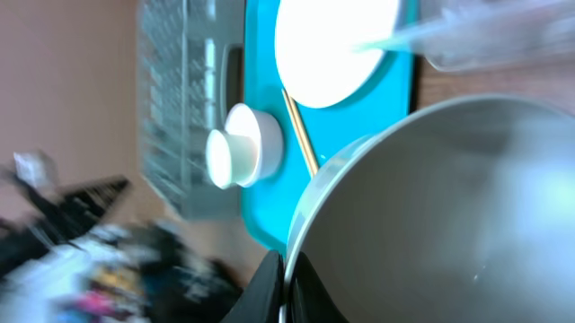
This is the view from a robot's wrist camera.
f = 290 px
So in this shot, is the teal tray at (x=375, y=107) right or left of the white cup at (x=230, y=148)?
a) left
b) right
b) right
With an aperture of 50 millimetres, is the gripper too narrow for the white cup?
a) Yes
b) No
a) Yes
